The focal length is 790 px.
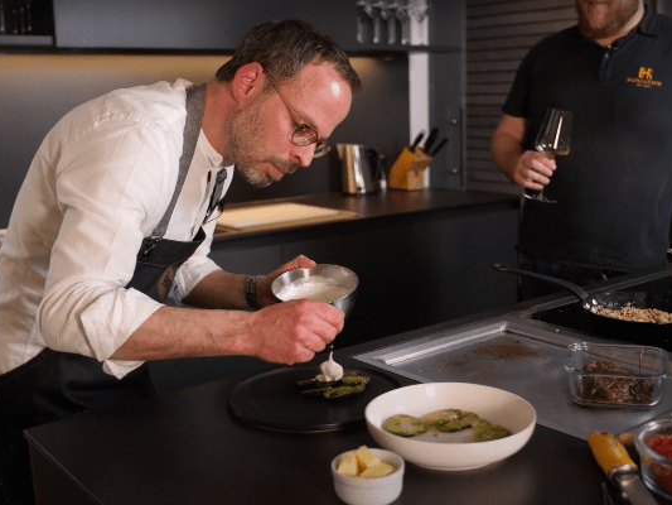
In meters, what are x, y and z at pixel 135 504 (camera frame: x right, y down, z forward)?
(-0.25, 0.32, 1.01)

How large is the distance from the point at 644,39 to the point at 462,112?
6.68 feet

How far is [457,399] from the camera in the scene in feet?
4.01

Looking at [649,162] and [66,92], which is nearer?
[649,162]

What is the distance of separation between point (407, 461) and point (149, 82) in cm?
281

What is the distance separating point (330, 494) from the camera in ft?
3.31

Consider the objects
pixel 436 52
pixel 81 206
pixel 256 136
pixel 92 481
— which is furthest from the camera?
pixel 436 52

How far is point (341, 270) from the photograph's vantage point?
61.7 inches

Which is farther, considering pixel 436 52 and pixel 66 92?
pixel 436 52

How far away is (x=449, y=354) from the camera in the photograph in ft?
5.10

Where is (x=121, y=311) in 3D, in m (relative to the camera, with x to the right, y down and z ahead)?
(-0.33, 0.09, 1.23)

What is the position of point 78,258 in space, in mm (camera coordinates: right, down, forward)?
(-404, 9, 1257)

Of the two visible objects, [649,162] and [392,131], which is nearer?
[649,162]

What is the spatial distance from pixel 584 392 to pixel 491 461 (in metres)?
0.30

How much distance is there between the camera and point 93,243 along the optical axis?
1.26 m

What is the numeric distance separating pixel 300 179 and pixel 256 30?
8.17 feet

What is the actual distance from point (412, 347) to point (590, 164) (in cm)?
137

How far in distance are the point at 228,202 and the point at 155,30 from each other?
2.95 feet

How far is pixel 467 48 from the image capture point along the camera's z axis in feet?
17.2

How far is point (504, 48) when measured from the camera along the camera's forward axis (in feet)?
16.3

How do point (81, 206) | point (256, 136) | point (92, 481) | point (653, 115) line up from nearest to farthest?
point (92, 481)
point (81, 206)
point (256, 136)
point (653, 115)

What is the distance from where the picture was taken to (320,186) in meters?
4.15

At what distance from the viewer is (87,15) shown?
3.02 meters
